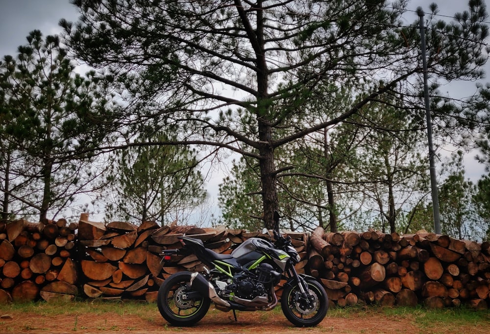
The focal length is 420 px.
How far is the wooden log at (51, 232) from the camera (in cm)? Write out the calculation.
Edges: (42, 231), (58, 231)
True span ≈ 24.4 cm
Apparent span = 58 - 42 = 16 px
Distance = focal length × true span / apparent span = 420 × 24.4 / 16 = 640.5 cm
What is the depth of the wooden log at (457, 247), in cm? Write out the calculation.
Edges: (448, 246), (465, 251)
True span ≈ 25.3 cm
Apparent span = √((465 - 448)² + (251 - 246)²) = 18 px
Distance = focal length × true span / apparent span = 420 × 25.3 / 18 = 590.3 cm
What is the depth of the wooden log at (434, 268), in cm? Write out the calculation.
Edges: (433, 257), (433, 280)
True span ≈ 33.2 cm
Apparent span = 280 - 257 = 23 px
Distance = focal length × true span / apparent span = 420 × 33.2 / 23 = 606.3 cm
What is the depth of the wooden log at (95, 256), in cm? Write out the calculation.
Edges: (85, 249), (108, 260)
True span ≈ 36.9 cm
Apparent span = √((108 - 85)² + (260 - 249)²) = 25 px
Distance = focal length × true span / apparent span = 420 × 36.9 / 25 = 619.9 cm
